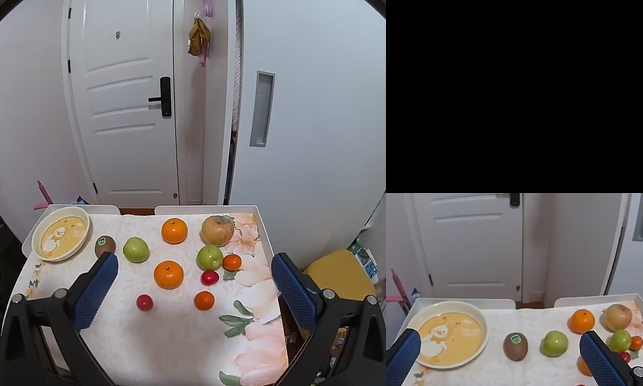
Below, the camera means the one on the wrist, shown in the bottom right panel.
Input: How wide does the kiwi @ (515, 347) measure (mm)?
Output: Roughly 51 millimeters
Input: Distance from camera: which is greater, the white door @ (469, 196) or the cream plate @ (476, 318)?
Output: The white door
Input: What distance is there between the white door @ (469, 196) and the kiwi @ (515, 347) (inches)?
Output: Roughly 40.7 inches
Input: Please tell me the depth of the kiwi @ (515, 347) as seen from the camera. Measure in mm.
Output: Roughly 353 millimeters
